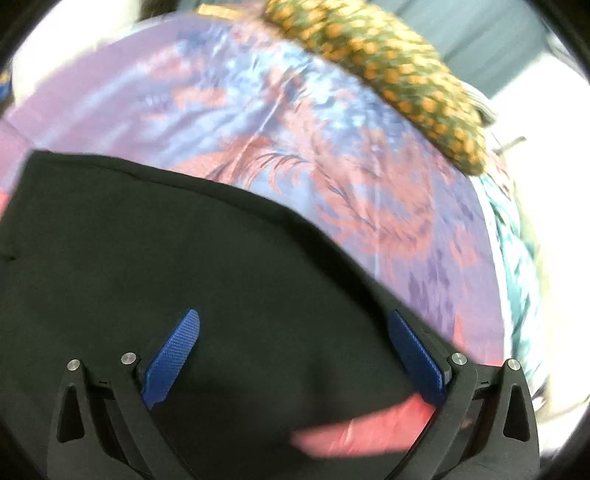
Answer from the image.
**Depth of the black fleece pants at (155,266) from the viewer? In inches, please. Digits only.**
5.6

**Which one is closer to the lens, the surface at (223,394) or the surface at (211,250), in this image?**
surface at (223,394)

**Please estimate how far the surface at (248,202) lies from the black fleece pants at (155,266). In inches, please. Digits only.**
3.9

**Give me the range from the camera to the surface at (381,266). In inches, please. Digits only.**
10.6

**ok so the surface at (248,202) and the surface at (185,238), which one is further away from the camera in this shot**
surface at (248,202)

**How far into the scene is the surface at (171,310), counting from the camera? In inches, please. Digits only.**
5.3

